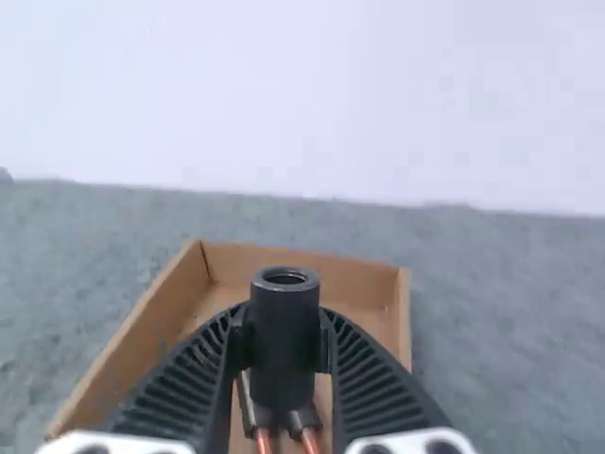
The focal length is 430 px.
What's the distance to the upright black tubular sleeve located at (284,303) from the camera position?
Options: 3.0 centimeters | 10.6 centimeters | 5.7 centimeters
10.6 centimeters
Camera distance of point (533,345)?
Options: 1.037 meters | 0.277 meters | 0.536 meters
0.277 meters
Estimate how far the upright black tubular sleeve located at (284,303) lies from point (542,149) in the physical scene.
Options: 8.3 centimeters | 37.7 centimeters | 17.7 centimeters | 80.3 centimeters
37.7 centimeters
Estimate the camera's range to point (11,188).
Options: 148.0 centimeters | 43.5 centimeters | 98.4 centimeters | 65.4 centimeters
43.5 centimeters
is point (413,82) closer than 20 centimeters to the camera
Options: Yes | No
No
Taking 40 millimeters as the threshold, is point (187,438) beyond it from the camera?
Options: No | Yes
Yes
